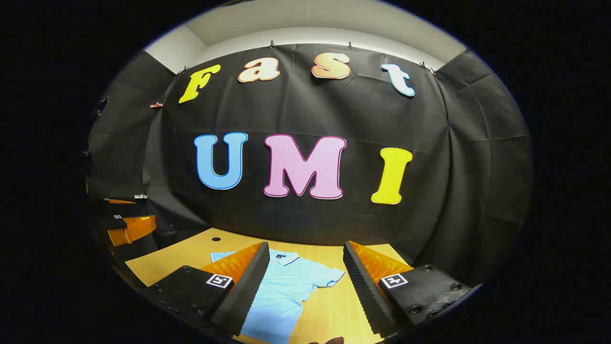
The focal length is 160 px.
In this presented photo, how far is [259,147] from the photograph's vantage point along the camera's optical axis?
26.33 inches

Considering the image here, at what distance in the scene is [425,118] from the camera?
58.8 centimetres

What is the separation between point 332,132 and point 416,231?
2.568 feet

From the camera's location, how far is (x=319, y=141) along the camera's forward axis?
2.129 feet

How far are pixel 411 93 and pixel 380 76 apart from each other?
0.208m

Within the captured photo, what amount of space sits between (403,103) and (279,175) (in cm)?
75.4

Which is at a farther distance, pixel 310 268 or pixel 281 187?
pixel 281 187

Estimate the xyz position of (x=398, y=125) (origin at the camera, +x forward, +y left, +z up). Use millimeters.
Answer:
(613, -450, 280)

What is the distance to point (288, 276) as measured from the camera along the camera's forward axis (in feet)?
1.476

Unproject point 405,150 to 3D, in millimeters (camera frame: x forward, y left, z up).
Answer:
(621, -481, 142)

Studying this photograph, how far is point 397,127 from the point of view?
0.615 metres

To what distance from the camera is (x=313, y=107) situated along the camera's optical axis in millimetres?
633

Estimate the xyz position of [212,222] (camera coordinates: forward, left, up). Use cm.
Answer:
(76.0, 56.2, -31.8)

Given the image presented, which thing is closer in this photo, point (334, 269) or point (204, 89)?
point (334, 269)

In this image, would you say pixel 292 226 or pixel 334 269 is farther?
pixel 292 226

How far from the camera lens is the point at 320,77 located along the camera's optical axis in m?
0.613

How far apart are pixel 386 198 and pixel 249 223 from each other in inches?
28.19

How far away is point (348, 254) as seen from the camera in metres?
0.120

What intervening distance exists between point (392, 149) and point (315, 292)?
729mm

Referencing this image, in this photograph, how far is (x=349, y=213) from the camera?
2.272 ft

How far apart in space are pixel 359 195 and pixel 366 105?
0.482 meters
